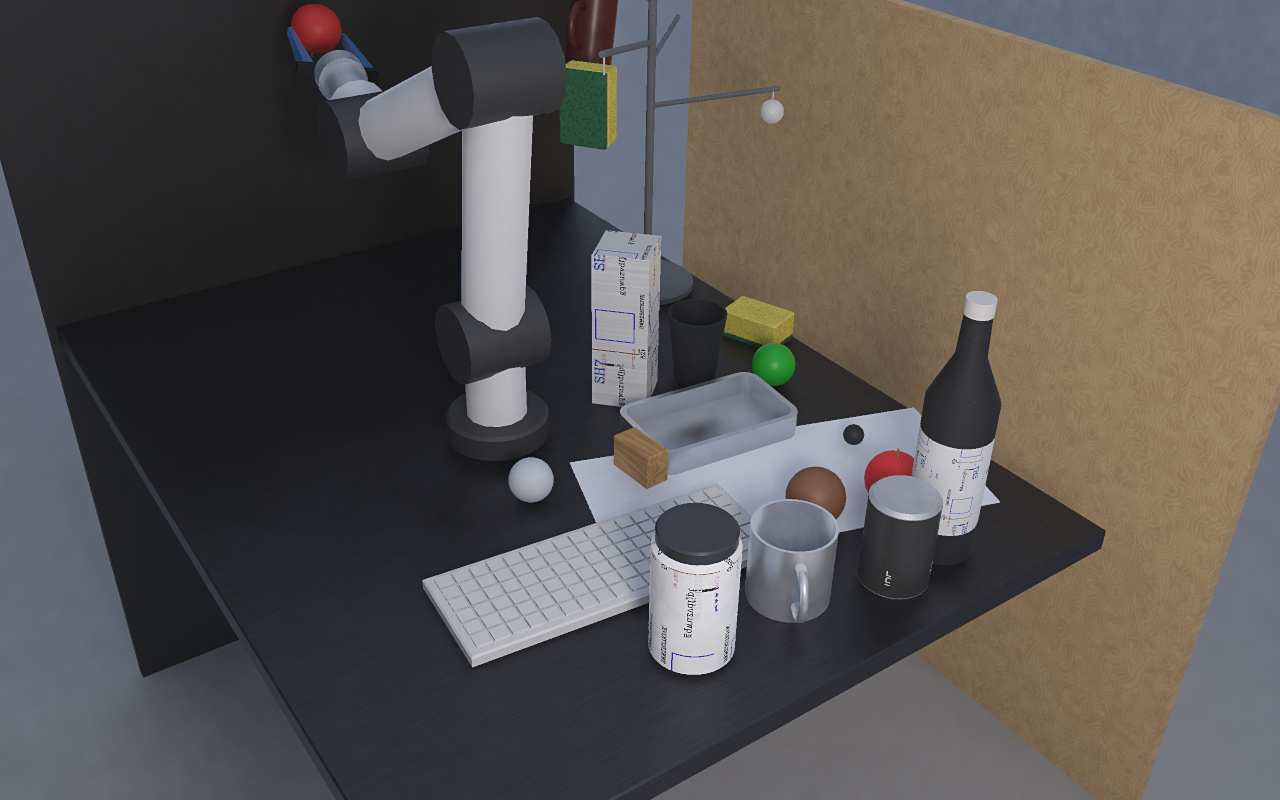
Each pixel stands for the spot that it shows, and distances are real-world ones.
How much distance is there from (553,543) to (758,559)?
0.229 m

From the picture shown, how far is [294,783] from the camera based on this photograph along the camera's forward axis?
1.892m

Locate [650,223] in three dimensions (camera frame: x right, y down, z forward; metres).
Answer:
(0.015, -0.259, 1.801)

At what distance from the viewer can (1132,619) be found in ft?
5.669

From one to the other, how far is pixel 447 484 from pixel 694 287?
59.6 centimetres

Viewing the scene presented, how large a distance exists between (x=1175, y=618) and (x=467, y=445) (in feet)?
3.227

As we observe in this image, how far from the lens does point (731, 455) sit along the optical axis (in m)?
1.476

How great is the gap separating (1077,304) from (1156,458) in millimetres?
227

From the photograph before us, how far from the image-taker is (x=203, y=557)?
1304 millimetres

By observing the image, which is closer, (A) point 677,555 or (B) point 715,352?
(A) point 677,555

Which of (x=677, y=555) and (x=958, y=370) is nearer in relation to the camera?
(x=677, y=555)

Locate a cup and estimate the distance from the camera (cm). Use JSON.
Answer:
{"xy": [696, 339], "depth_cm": 156.5}

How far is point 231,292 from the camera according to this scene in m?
1.820

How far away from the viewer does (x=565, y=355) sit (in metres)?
1.679

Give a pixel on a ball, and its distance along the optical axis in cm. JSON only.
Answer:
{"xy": [818, 489], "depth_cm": 132.5}

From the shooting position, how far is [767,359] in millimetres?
1585

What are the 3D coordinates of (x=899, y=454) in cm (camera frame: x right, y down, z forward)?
(29.1, 6.1, 138.0)

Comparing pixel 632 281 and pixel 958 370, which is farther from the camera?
pixel 632 281

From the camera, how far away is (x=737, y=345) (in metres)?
1.710
